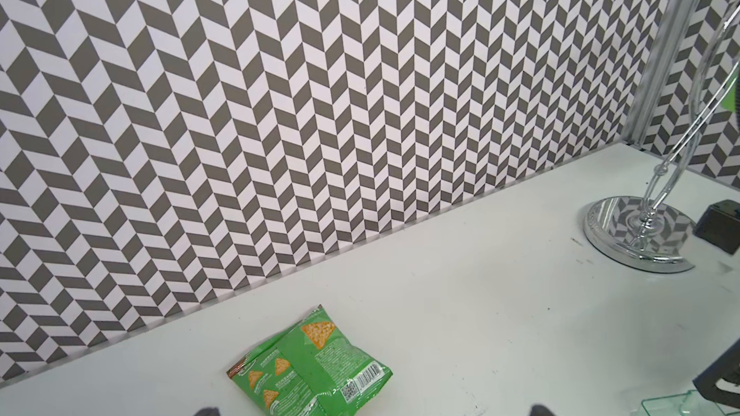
### Looking at the image, does the snack bag at (310, 384) sit to the right of the end effector? (yes/no)
no

### What distance is the snack bag at (310, 384) from the camera at?
About 363 millimetres from the camera.

